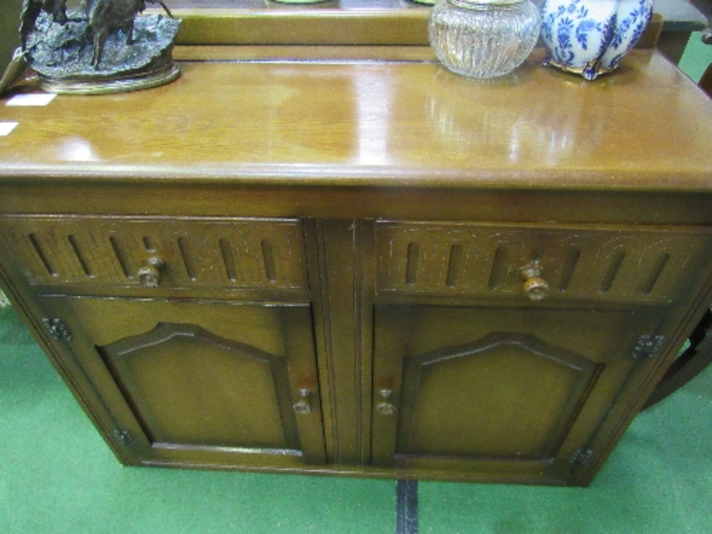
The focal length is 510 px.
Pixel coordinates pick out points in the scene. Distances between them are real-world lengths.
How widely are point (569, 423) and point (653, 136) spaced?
18.4 inches

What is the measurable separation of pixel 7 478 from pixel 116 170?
0.79 metres

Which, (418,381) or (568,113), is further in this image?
(418,381)

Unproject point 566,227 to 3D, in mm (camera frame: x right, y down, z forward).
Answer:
(223, -42, 545)

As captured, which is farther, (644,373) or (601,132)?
(644,373)

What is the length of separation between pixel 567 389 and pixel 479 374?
136 mm

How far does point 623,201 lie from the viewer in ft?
1.73

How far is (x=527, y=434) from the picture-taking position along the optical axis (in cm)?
84

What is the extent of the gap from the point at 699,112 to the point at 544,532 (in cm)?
71

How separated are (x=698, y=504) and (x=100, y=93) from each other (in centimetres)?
117

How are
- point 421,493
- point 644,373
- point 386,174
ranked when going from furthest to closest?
point 421,493 → point 644,373 → point 386,174

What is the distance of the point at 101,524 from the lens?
91 cm

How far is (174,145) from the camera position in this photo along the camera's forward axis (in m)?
0.54

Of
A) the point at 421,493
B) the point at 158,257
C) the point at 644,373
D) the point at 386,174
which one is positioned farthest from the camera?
the point at 421,493

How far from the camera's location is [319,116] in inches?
23.4

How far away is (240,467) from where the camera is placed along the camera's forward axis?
0.96m

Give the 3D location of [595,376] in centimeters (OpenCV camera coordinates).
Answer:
(34, 16, 73)

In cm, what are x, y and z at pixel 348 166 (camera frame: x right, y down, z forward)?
(-1, -10, 51)

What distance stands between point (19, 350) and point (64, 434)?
302mm

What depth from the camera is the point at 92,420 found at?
87 centimetres

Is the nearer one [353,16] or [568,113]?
[568,113]

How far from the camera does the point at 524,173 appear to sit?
501 mm

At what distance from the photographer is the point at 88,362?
756 mm
